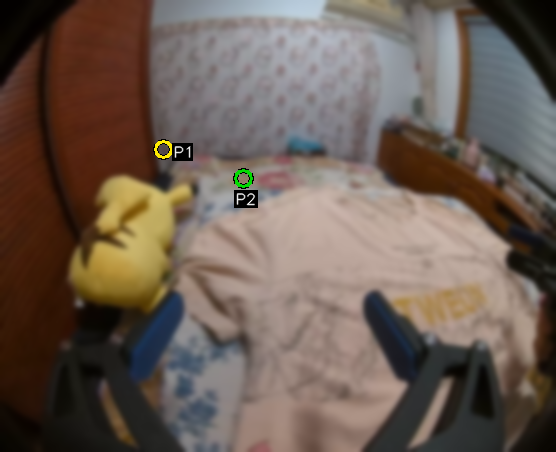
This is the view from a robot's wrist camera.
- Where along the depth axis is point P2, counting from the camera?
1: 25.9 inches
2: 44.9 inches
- 2
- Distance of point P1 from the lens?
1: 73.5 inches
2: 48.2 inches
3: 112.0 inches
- 1
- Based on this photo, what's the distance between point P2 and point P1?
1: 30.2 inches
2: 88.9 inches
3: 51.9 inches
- 3
